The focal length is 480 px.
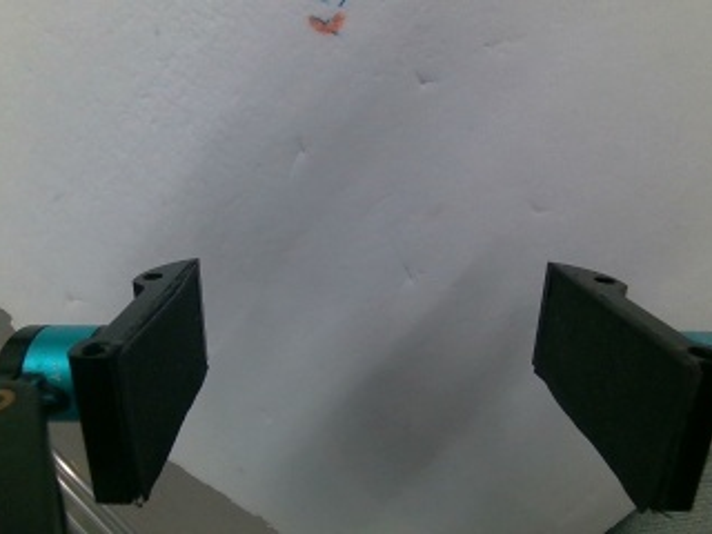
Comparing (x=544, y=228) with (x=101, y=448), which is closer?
(x=101, y=448)

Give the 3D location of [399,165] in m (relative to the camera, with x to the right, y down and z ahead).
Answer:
(0.011, -0.027, 0.129)

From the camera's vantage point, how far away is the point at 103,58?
0.137m

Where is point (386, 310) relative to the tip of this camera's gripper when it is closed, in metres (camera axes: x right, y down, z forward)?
(0.006, 0.004, 0.020)

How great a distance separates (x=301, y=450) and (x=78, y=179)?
107mm

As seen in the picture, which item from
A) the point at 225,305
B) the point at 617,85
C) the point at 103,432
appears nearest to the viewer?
the point at 103,432

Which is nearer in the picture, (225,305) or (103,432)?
(103,432)

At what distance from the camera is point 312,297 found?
13.7 centimetres

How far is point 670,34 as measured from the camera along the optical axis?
4.59 inches

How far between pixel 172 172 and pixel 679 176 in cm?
13.2

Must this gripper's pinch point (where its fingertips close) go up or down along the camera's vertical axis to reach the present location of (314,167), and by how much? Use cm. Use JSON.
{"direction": "up", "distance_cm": 3.5}

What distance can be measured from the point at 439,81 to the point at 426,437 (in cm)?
9.6

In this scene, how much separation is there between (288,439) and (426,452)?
41 mm

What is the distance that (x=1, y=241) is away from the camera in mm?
149

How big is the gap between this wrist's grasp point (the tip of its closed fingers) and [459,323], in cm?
3.2

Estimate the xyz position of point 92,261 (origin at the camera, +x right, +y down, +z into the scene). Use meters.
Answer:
(-0.082, -0.002, 0.145)

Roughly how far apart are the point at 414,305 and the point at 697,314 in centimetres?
6.8

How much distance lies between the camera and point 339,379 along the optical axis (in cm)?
13.9

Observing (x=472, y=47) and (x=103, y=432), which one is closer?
(x=103, y=432)

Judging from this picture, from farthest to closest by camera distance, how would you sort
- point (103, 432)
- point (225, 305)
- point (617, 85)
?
point (225, 305), point (617, 85), point (103, 432)

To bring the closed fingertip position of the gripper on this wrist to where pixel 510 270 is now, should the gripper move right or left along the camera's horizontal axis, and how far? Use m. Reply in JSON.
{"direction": "right", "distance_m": 0.038}

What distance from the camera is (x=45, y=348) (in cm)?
7.4

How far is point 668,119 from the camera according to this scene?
0.119 m

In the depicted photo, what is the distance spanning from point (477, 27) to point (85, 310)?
5.51 inches

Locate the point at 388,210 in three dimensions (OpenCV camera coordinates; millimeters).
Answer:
(8, -15, 130)

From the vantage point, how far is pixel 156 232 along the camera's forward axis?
0.461ft

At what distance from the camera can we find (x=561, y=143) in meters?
0.123
